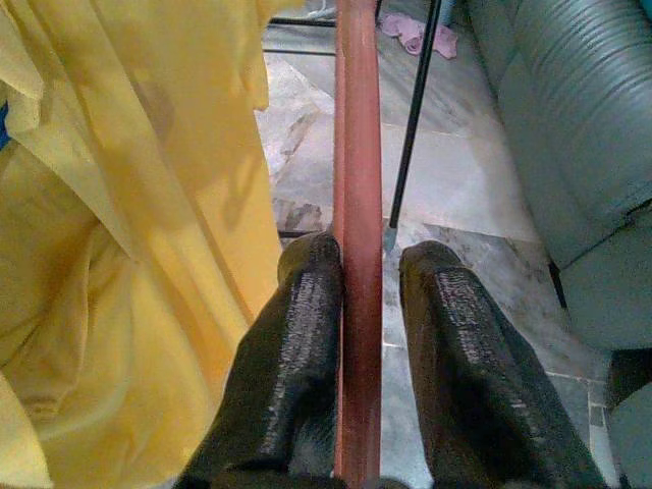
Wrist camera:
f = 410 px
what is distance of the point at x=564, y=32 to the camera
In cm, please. approximately 72.6 centimetres
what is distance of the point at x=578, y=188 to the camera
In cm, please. approximately 65.5 centimetres
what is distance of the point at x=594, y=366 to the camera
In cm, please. approximately 83.9 centimetres
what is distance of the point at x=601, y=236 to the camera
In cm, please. approximately 67.8 centimetres
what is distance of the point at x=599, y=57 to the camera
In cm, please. approximately 66.1 centimetres
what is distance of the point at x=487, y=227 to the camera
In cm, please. approximately 98.3 centimetres
